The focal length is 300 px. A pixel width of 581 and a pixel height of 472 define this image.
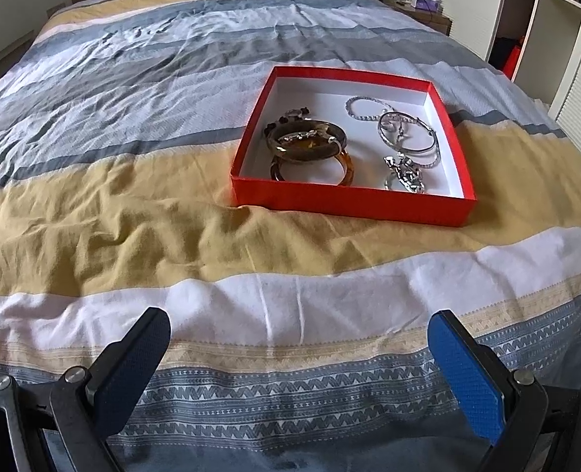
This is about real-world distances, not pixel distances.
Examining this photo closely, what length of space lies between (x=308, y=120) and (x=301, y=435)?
0.28 meters

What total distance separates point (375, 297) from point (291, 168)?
0.471 ft

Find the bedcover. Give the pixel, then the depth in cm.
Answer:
(145, 233), 23.2 cm

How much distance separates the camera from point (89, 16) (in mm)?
939

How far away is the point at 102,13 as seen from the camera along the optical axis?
3.146 ft

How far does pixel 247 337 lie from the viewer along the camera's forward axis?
0.18 metres

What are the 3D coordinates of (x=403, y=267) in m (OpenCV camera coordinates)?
(0.084, 0.024, 0.213)

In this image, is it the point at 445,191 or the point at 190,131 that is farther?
the point at 190,131

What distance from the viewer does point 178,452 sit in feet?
0.46

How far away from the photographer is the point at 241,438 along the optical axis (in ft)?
0.43

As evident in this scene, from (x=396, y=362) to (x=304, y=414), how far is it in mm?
66

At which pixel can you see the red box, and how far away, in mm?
(354, 203), 233 mm

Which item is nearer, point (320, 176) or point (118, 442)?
point (118, 442)

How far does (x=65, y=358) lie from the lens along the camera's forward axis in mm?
162

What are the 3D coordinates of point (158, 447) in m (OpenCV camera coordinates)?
(-0.082, 0.131, 0.141)

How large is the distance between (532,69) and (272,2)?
1.27 m

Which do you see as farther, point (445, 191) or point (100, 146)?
point (100, 146)

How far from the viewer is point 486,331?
176mm

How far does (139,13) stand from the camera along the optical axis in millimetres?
897
